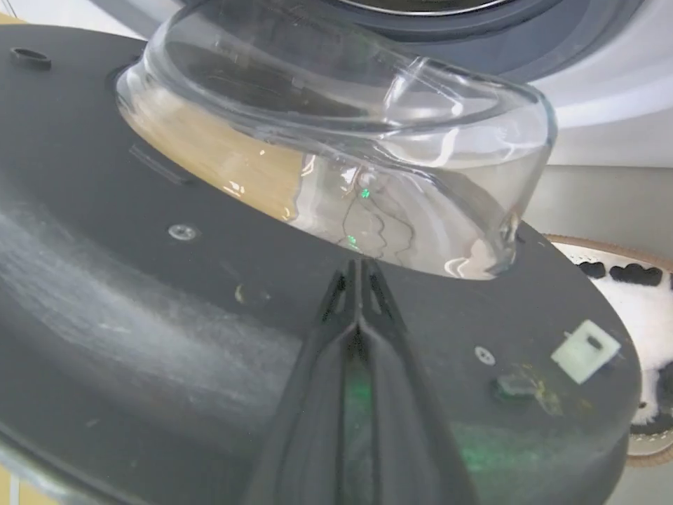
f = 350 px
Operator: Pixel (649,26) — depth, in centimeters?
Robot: It's about 20.1 centimeters away.
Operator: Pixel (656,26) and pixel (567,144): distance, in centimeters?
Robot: Estimated: 23.0 centimeters.
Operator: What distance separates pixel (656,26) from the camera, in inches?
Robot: It's about 7.8 inches away.
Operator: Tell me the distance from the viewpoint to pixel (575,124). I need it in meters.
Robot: 0.339 meters from the camera.
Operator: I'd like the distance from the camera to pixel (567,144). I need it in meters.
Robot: Roughly 0.412 meters from the viewpoint.
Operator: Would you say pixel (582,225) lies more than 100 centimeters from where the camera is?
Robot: No.
